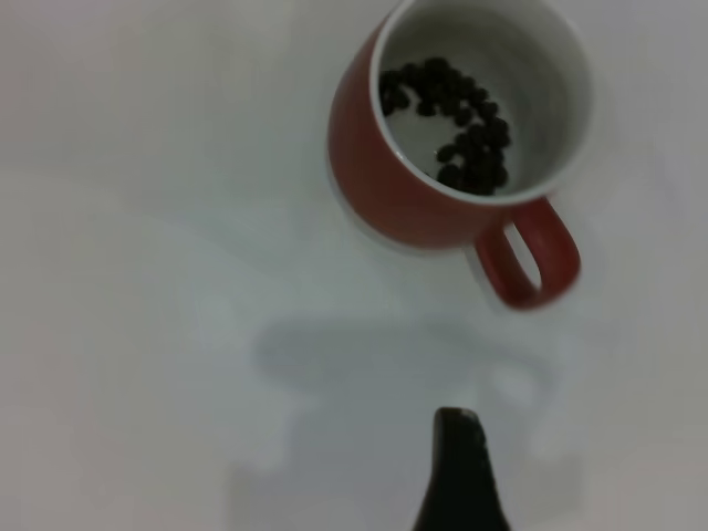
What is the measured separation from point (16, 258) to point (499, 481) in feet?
0.77

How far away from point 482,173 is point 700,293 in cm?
12.7

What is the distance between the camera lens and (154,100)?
29.9 centimetres

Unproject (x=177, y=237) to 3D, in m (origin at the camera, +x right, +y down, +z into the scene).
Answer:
(-0.075, -0.015, 0.295)

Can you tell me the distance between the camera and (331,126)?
0.30m

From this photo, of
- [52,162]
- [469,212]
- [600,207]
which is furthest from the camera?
[600,207]

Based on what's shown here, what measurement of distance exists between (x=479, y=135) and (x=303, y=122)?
0.08 meters

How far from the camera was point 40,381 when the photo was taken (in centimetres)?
28.1

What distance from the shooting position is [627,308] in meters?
0.33

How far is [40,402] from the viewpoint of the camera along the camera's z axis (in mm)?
280

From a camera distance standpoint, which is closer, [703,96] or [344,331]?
[344,331]

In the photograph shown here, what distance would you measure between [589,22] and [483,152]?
90 mm

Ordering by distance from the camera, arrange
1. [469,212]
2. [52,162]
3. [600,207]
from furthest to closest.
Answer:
[600,207] → [52,162] → [469,212]

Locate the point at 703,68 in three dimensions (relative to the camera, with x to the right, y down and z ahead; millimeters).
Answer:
(179, -103, 343)

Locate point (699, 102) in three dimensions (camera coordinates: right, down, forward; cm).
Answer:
(17.7, -8.5, 34.1)

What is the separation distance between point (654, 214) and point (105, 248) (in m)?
0.26

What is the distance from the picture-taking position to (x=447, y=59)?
12.18 inches

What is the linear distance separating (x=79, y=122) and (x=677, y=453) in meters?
0.32

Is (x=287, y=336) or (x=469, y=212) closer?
(x=469, y=212)

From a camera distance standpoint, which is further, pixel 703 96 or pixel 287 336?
pixel 703 96

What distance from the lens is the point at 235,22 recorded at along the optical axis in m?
0.31

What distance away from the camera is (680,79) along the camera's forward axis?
0.34m

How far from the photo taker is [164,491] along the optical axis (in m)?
0.29
